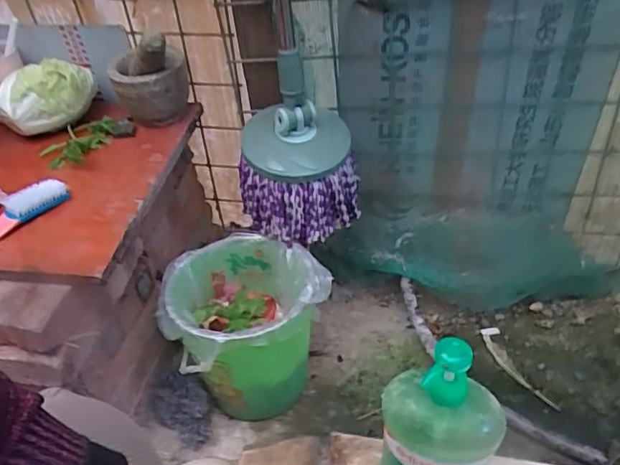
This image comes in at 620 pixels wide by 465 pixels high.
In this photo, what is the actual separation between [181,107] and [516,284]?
614 mm

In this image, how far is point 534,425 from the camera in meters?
0.792

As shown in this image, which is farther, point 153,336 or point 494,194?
point 494,194

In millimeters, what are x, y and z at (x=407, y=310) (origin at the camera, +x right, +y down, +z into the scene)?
(168, 134, 952)

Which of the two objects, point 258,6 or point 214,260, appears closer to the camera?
point 258,6

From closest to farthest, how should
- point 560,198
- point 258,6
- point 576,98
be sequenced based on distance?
point 258,6 < point 576,98 < point 560,198

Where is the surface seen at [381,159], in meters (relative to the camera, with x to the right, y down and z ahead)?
(0.119, -0.122, 0.924)

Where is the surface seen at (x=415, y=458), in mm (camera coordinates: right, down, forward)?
(104, 222, 543)

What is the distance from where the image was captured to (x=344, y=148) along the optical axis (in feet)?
2.575

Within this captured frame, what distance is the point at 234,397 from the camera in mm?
788

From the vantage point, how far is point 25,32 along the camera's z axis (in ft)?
2.860

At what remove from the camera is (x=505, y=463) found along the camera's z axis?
2.212 ft

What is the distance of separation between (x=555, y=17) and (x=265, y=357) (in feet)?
1.875

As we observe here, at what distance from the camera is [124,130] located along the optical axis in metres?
0.842

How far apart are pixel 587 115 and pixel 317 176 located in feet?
1.343

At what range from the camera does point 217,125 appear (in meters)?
0.929

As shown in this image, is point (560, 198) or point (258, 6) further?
point (560, 198)

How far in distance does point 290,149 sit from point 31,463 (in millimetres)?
582

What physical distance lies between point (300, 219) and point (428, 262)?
0.919 ft

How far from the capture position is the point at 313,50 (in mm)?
758

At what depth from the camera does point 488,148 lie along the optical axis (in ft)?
2.864

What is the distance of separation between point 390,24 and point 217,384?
1.806ft

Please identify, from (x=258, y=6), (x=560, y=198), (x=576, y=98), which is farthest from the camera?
(x=560, y=198)
